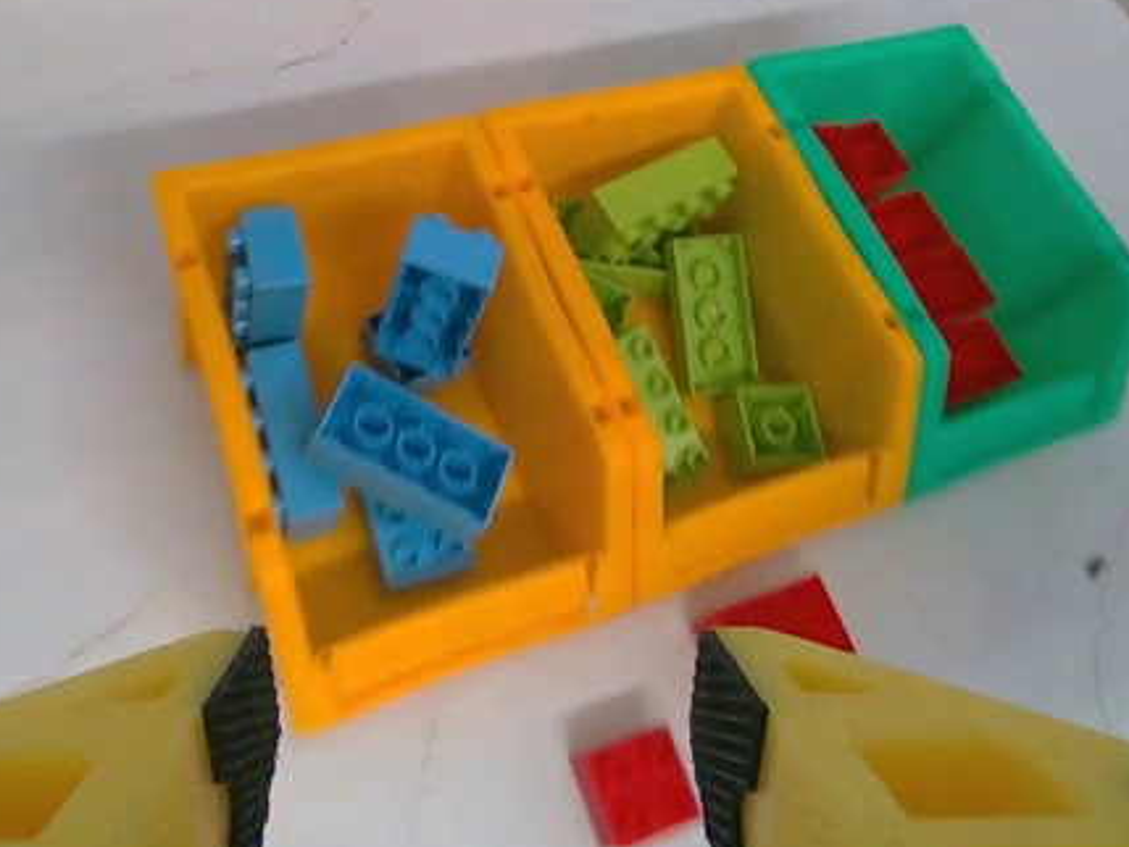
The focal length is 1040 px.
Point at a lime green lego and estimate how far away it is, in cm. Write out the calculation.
Location: (682, 448)
Edge pixels: (637, 326), (690, 478)
Size in the image = √((690 - 637)² + (478 - 326)²) = 161 px
Real size ≈ 6.2 cm
Depth = focal length · real size / size in the image = 1040 · 6.2 / 161 = 40.0 cm
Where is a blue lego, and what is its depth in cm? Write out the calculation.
Location: (390, 443)
Edge pixels: (327, 410), (495, 504)
Size in the image = √((495 - 327)² + (504 - 410)²) = 193 px
Real size ≈ 6.4 cm
Depth = focal length · real size / size in the image = 1040 · 6.4 / 193 = 34.5 cm
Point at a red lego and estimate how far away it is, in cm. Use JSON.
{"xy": [635, 785], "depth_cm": 33.8}
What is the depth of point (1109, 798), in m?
0.060
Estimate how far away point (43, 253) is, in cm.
40.3
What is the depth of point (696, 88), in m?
0.412
